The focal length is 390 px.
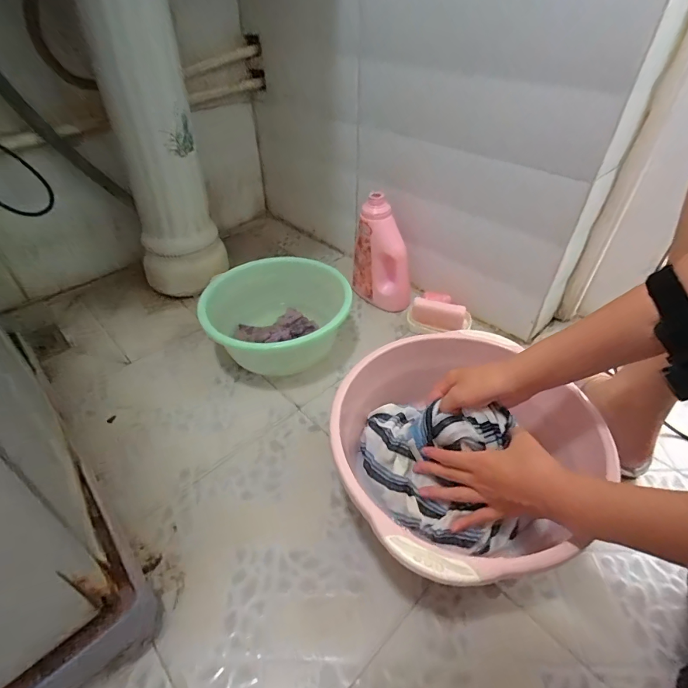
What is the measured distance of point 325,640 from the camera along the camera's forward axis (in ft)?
1.318

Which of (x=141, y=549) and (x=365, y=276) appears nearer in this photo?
(x=141, y=549)

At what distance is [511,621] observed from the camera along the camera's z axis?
16.23 inches

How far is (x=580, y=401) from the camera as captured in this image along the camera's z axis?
18.20 inches

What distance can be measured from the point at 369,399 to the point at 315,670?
0.994 feet

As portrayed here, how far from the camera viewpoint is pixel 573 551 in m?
0.344

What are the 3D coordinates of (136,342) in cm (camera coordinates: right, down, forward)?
(-42.5, -0.3, 80.5)

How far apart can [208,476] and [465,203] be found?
0.670 meters

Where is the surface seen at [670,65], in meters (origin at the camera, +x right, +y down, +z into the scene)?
(0.421, -0.359, 0.506)

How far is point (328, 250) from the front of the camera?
3.563ft

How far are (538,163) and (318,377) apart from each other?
1.595ft

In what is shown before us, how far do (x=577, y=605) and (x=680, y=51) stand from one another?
680 millimetres

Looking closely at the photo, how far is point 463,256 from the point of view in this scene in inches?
32.29

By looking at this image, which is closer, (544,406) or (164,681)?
(164,681)

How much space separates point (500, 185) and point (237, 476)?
2.284 feet

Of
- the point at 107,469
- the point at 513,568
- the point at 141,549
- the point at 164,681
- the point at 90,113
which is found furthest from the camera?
the point at 90,113

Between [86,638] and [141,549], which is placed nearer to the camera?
[86,638]

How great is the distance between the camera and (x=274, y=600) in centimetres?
42.9

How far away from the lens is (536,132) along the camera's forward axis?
2.032 ft

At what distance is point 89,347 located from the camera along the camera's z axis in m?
0.775

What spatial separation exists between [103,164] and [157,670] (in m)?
0.988

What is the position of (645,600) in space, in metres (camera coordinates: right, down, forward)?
(0.325, 0.277, 0.424)

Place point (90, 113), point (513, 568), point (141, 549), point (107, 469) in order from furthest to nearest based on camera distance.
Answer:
point (90, 113), point (107, 469), point (141, 549), point (513, 568)
